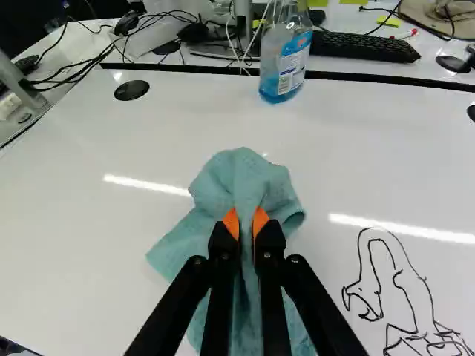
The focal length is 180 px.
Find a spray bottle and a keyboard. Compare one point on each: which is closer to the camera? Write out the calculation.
Spray bottle: at (286, 63), depth ≈ 33.4 cm
Keyboard: at (364, 46), depth ≈ 45.0 cm
Depths: 33.4 < 45.0
Closer: spray bottle
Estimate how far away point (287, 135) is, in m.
0.350
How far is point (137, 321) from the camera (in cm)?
20.5
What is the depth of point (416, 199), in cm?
27.0
